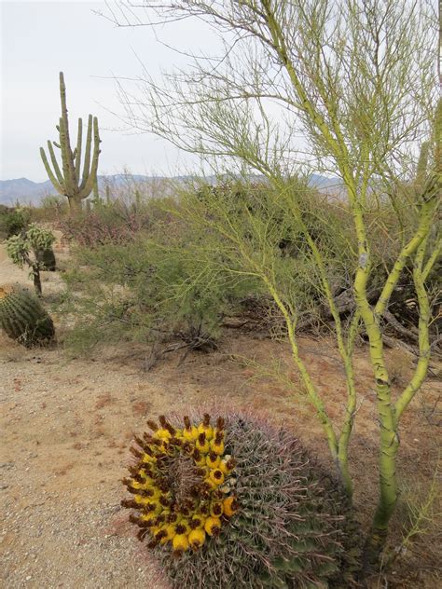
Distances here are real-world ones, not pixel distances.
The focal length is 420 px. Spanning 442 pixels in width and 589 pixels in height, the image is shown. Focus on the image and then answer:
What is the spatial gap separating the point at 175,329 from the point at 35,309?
218cm

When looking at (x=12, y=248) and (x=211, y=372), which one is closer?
(x=211, y=372)

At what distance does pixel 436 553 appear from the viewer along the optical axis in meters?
2.53

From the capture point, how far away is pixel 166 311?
5.31 m

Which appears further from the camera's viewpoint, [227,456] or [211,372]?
[211,372]

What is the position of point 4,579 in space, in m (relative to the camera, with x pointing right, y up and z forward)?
(-1.24, -1.63, 2.44)

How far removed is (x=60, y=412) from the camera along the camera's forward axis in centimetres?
433

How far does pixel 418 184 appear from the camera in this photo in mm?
2223

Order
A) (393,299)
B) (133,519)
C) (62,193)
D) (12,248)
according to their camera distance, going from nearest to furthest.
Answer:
(133,519) → (393,299) → (12,248) → (62,193)

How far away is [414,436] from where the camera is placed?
13.0 feet

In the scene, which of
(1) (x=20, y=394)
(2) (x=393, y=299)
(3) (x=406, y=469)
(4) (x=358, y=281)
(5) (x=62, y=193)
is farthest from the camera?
(5) (x=62, y=193)

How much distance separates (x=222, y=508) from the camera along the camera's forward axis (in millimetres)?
1815

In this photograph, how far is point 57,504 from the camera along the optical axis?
3.00 metres

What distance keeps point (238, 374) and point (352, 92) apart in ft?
12.2

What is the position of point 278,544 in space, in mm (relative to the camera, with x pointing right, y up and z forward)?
(248, -1084, 1838)

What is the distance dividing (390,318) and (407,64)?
14.1 ft

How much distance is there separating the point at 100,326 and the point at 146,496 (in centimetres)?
388

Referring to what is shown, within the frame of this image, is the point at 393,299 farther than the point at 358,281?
Yes

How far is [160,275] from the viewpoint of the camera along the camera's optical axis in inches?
201

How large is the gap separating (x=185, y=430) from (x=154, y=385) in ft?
9.74

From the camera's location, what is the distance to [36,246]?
9094mm

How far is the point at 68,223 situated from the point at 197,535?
15.6 m

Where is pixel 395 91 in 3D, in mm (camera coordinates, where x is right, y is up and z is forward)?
(869, 1008, 2109)
